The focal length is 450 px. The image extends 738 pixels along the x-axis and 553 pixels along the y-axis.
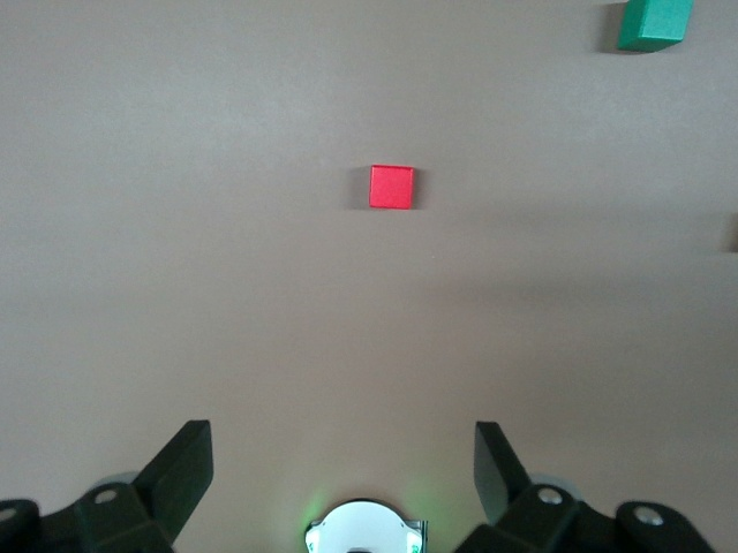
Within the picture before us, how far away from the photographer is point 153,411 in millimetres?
693

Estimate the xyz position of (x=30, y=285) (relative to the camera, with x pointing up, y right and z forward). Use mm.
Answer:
(-5, -497, 644)

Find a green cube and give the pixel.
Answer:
[653,23]

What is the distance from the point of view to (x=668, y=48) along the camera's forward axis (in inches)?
20.79

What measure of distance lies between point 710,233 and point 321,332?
54.1 centimetres

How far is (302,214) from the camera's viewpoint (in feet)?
1.970

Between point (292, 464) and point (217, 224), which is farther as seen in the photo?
point (292, 464)

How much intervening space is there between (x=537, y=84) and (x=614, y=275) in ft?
0.892

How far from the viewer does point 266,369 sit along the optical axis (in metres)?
0.664

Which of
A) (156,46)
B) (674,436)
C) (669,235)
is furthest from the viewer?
(674,436)

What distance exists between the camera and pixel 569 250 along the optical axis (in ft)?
1.959

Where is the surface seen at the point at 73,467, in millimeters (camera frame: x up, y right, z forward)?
(-306, -492, 728)

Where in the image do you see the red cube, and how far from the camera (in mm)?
[391,187], 536 mm

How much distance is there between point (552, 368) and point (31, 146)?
2.556 ft

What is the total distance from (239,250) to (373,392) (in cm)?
28.2

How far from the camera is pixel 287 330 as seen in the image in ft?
2.118

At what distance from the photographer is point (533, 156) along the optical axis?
0.568m

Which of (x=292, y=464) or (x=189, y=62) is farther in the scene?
(x=292, y=464)

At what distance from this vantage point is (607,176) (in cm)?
57.0
